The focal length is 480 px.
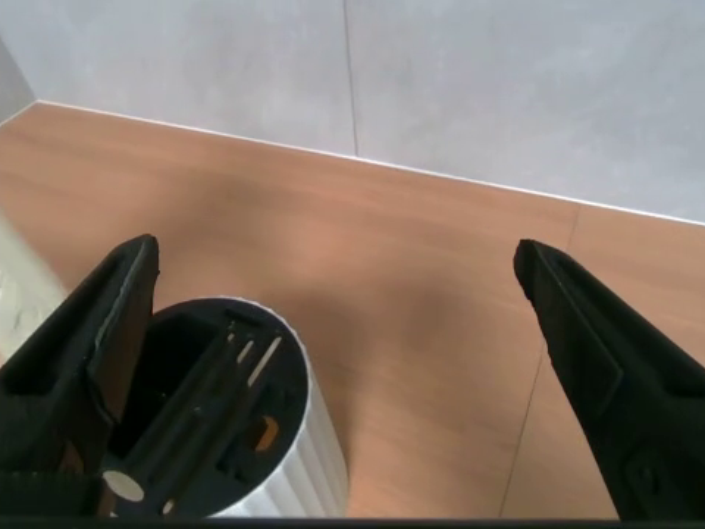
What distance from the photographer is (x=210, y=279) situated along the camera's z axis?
63.5cm

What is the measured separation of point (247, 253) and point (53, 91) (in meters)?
0.699

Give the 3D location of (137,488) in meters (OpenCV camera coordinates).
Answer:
(-0.113, 0.118, 0.241)

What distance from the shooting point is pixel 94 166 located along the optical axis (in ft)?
2.810

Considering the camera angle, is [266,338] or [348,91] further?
[348,91]

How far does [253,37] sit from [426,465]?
1.947 feet

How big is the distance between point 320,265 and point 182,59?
42.5cm

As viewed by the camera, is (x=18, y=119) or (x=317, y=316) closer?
(x=317, y=316)

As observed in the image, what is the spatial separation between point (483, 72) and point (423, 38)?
0.082 meters

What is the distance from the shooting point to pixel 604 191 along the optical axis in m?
0.623

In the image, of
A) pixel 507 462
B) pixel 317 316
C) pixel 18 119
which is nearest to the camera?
pixel 507 462

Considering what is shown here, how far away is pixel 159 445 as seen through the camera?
25.8 centimetres

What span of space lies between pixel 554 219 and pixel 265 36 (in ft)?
1.516

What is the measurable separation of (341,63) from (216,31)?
0.205 meters

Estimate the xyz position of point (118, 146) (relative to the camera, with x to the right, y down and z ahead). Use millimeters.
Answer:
(-449, -227, 878)

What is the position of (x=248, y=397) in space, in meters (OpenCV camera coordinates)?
(-0.061, 0.078, 0.277)

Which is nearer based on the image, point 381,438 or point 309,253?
point 381,438

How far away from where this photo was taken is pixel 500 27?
1.759ft

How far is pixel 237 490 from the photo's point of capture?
0.796 ft

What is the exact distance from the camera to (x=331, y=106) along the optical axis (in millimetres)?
704

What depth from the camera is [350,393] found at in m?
0.503

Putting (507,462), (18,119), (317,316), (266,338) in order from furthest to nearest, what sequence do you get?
(18,119)
(317,316)
(507,462)
(266,338)

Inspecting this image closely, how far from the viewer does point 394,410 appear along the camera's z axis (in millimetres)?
488
